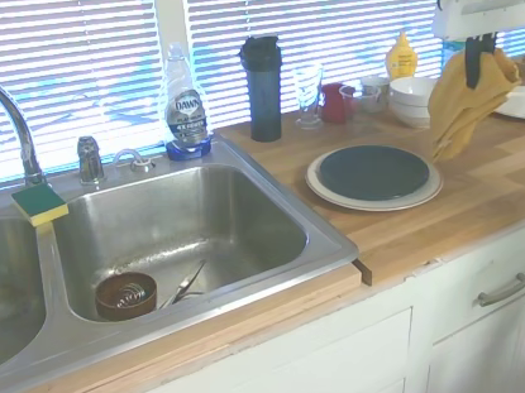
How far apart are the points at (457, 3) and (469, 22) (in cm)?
4.6
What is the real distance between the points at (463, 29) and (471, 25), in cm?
1.6
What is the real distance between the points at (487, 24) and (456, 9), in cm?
7.9
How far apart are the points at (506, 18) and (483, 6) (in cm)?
5.7
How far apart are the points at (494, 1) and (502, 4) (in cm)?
2.0
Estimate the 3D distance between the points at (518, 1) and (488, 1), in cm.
6.3
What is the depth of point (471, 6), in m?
0.783
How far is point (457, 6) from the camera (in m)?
0.766
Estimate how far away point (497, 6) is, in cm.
80.4
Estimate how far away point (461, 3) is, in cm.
76.7
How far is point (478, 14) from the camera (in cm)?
79.3
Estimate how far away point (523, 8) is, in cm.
83.1
